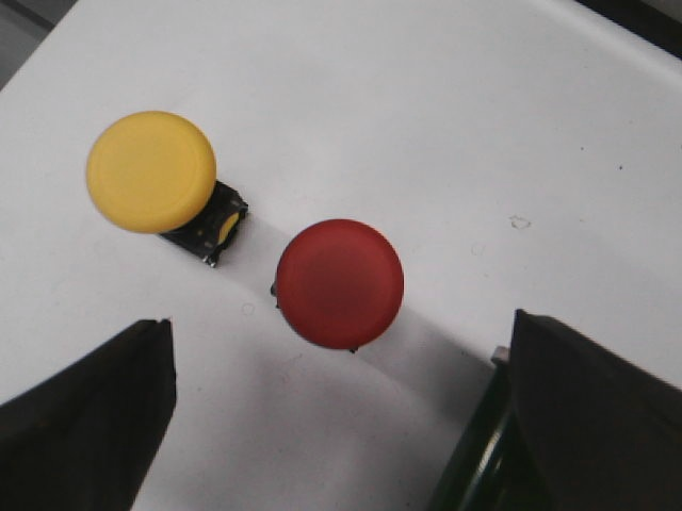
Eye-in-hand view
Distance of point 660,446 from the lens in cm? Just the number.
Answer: 6.8
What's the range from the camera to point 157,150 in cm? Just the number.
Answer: 16.0
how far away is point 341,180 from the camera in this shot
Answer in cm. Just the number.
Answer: 23.9
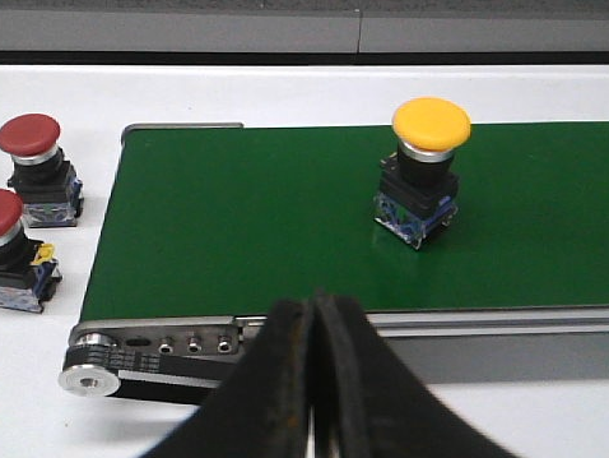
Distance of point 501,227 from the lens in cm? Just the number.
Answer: 35.5
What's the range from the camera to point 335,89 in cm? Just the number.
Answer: 55.9
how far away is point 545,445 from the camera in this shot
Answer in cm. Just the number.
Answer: 34.3
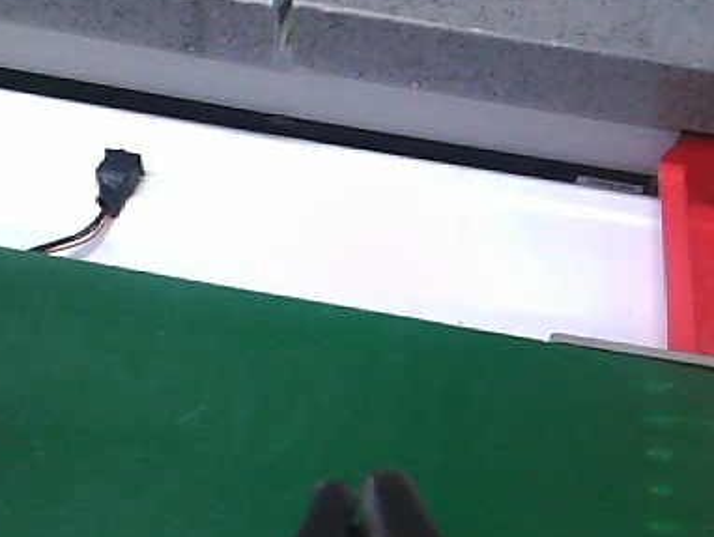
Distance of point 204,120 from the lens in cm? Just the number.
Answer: 55.7
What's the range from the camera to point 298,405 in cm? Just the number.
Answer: 34.6
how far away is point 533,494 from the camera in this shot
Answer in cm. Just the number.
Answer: 32.9
